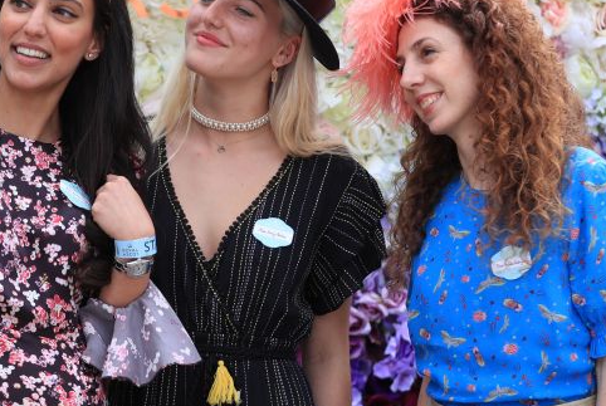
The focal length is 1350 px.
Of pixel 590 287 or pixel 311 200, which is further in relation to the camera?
pixel 311 200

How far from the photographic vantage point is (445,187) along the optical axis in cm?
304

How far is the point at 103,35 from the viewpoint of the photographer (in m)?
2.99

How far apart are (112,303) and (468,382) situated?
2.49 feet

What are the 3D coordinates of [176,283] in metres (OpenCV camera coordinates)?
(-0.29, 0.18, 3.05)

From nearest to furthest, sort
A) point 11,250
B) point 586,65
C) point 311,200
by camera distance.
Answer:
point 11,250 → point 311,200 → point 586,65

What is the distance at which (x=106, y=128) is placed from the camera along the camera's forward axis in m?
2.96

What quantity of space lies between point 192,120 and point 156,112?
465 millimetres

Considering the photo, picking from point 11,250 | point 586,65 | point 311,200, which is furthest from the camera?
point 586,65

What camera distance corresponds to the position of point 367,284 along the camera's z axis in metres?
4.19

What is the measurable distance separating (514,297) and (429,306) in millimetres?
214

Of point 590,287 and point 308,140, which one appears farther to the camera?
point 308,140

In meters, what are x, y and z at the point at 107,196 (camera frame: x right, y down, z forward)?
(-0.41, -0.01, 2.80)

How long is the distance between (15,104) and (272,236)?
0.65m

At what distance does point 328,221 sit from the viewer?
320cm

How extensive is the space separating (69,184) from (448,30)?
0.86 metres

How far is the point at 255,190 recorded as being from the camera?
3162 millimetres

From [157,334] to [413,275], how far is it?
1.96 ft

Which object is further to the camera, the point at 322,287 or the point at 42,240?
the point at 322,287

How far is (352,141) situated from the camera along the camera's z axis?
13.9 feet

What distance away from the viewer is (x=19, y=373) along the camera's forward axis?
2.65 m

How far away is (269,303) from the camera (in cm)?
305

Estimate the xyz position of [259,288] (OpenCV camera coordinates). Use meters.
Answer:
(-0.10, 0.19, 3.05)
